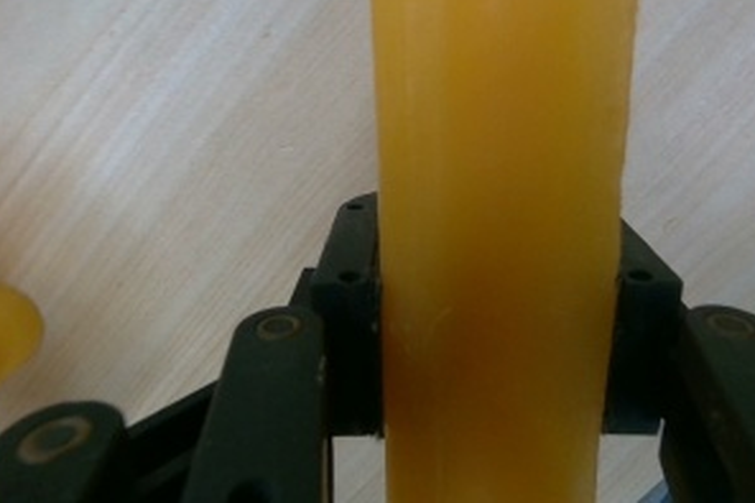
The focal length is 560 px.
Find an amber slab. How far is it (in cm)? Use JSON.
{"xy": [506, 197], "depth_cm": 6.5}
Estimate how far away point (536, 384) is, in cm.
7.1
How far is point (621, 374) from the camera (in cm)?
7.9
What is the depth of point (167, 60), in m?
0.15
